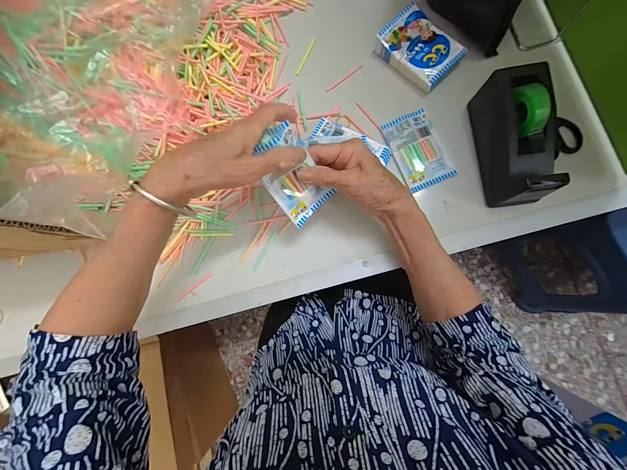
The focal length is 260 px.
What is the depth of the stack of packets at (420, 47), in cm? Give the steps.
Opposite edges: (387, 23), (446, 75)
Physical size ~ 11.0 cm
Apparent size = sqrt((446 - 387)**2 + (75 - 23)**2) = 79 px
Depth = focal length * physical size / apparent size = 260 * 11.0 / 79 = 36.2 cm
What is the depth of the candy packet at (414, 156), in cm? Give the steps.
Opposite edges: (400, 116), (434, 184)
Physical size ~ 10.5 cm
Apparent size = sqrt((434 - 400)**2 + (184 - 116)**2) = 76 px
Depth = focal length * physical size / apparent size = 260 * 10.5 / 76 = 35.9 cm
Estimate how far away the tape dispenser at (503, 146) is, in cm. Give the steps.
Opposite edges: (506, 67), (531, 203)
Physical size ~ 16.5 cm
Apparent size = sqrt((531 - 506)**2 + (203 - 67)**2) = 138 px
Depth = focal length * physical size / apparent size = 260 * 16.5 / 138 = 31.1 cm
